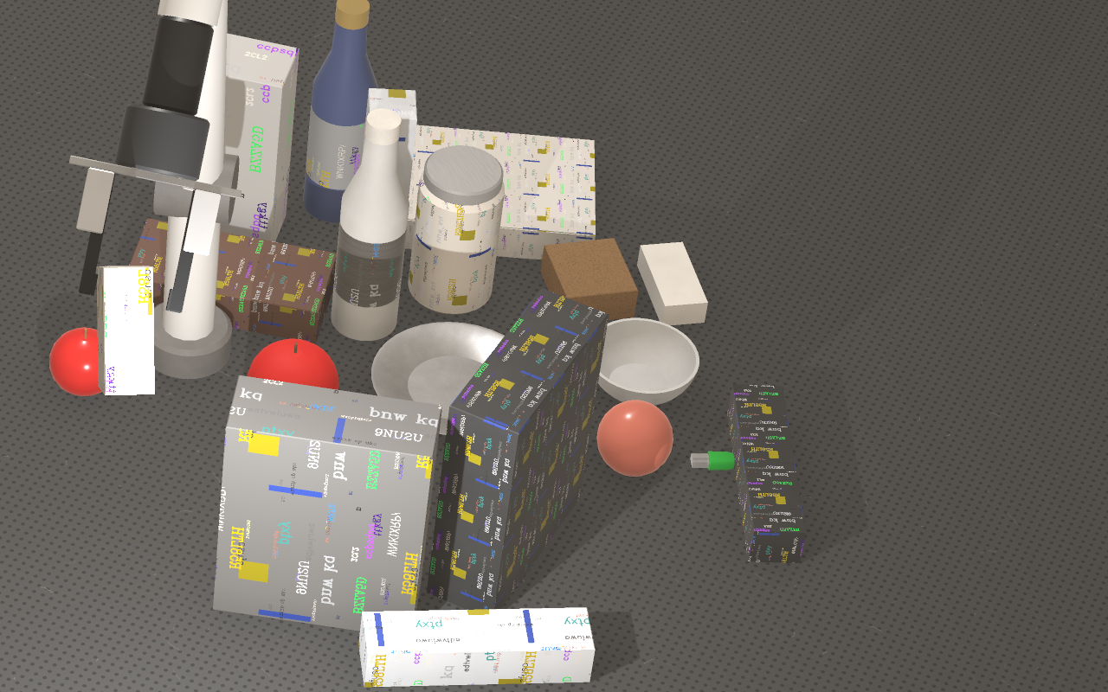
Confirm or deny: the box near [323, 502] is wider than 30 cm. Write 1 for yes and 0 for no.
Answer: 0
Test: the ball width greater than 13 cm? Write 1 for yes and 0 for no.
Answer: 0
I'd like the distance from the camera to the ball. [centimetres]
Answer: 326 cm
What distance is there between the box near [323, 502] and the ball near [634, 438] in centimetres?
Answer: 34 cm
